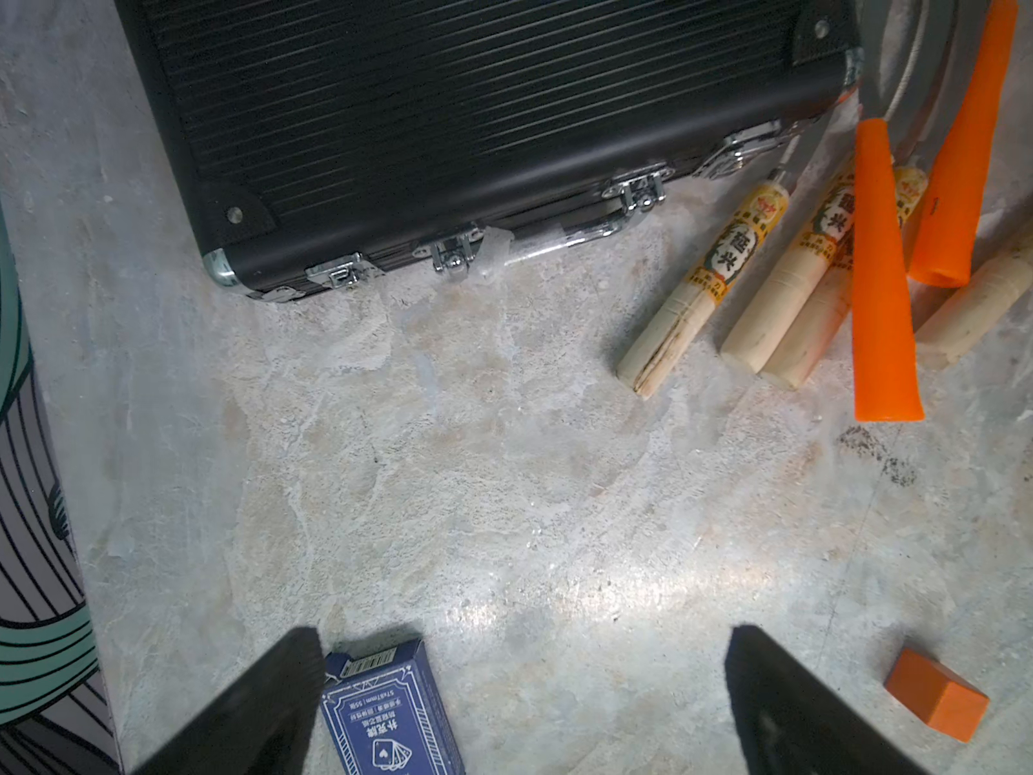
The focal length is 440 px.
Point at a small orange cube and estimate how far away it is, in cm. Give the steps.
Location: (937, 695)
Edge pixels: (922, 720), (950, 670)
Span in the image = sqrt((950 - 922)^2 + (720 - 670)^2) = 57 px
True span: about 3.2 cm
Depth = focal length * true span / span in the image = 440 * 3.2 / 57 = 24.7 cm
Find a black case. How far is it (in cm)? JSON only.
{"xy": [365, 130], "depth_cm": 18.0}
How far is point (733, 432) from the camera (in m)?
0.262
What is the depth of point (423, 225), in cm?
19.0
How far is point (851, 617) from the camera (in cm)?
27.6
